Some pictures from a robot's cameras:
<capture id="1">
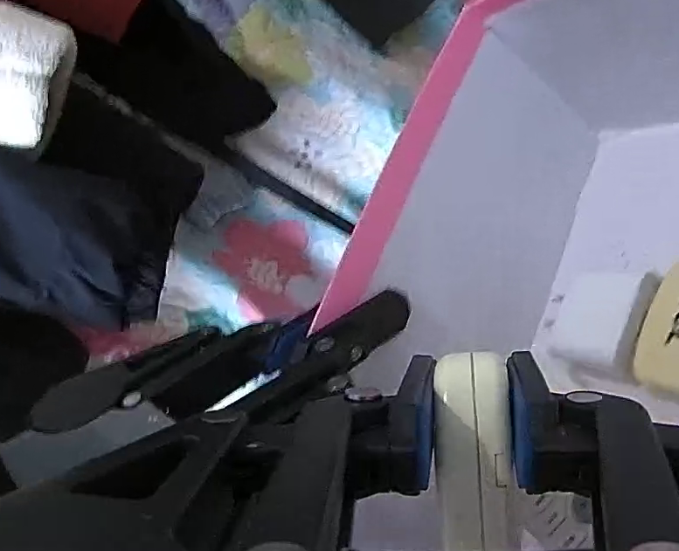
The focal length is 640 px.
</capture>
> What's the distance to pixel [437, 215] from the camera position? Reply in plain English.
The depth is 28.1 centimetres.
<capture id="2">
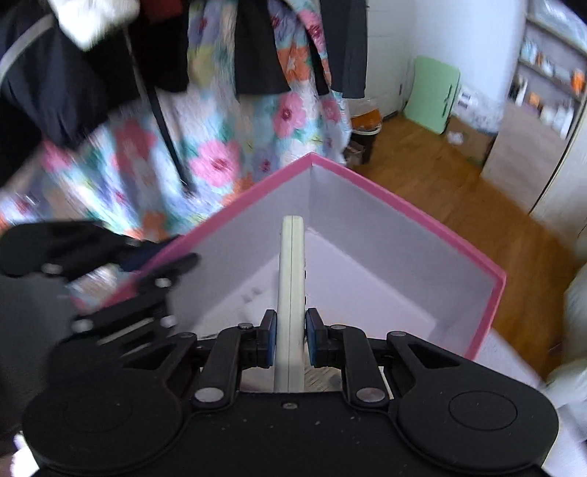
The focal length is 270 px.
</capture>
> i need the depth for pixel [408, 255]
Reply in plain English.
22.8 centimetres or so.
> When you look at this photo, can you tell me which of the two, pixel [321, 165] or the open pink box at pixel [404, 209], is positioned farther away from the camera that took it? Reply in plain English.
Farther: pixel [321, 165]
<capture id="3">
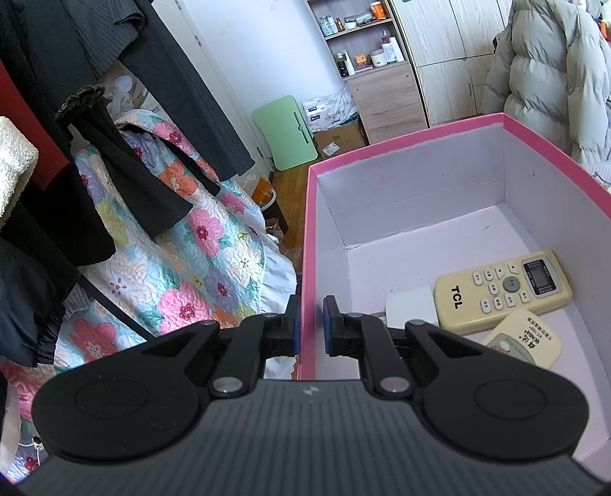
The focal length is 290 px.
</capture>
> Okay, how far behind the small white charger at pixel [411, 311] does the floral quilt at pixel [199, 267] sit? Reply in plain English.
Depth difference is 62.5 centimetres.
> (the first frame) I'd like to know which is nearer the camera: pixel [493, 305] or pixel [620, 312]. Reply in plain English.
Looks like pixel [620, 312].
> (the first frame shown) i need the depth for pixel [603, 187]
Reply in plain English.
It's about 31.1 centimetres away.
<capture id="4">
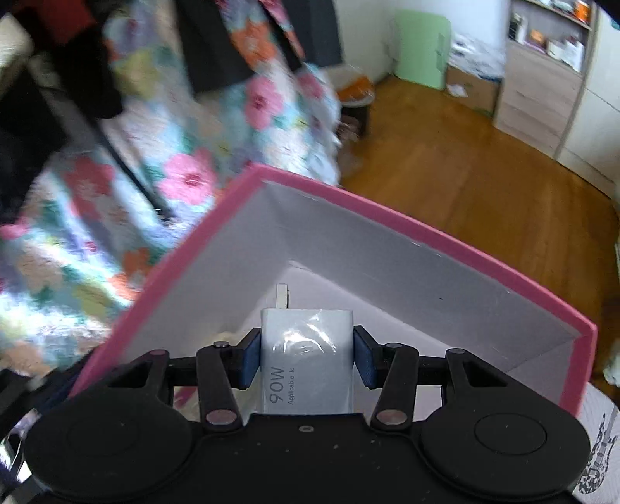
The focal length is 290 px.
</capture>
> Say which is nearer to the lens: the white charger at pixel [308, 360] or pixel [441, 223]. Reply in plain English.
Going with the white charger at pixel [308, 360].
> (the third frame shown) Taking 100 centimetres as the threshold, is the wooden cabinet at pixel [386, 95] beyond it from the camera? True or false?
True
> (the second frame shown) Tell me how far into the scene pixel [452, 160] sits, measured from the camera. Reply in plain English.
Looks like 158.3 centimetres.
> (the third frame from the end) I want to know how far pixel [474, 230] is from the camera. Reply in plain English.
It's roughly 122.6 centimetres from the lens.
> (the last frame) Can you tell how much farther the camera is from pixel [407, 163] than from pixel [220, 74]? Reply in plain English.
Approximately 72.2 centimetres.
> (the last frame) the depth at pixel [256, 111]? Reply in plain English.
It's roughly 76.7 centimetres from the lens.
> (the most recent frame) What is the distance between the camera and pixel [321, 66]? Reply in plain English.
Depth: 56.6 centimetres.
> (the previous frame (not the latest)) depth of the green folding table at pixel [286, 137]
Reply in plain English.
About 224.6 centimetres.
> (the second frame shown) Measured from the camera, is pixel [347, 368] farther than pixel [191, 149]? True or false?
False
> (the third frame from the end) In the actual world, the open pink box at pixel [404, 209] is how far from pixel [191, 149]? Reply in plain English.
approx 64.1 centimetres
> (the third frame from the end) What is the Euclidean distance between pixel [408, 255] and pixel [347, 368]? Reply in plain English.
18.5 centimetres
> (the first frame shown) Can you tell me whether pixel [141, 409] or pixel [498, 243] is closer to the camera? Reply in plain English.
Pixel [141, 409], I think.
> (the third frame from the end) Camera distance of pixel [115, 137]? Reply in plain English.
It's about 52.1 centimetres away.
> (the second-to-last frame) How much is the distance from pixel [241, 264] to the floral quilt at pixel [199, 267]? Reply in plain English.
~18.3 centimetres
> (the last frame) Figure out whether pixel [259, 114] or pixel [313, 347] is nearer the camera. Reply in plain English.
Pixel [313, 347] is in front.
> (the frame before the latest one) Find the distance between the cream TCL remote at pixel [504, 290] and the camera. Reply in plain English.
The cream TCL remote at pixel [504, 290] sits about 18.6 centimetres away.
